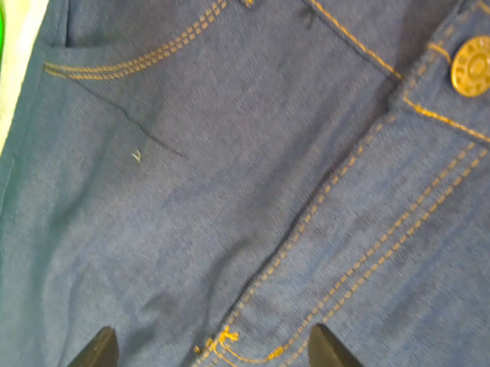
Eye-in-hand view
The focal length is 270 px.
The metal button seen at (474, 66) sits 14.8cm from the gripper's fingertips.
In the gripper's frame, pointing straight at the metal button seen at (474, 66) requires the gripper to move up.
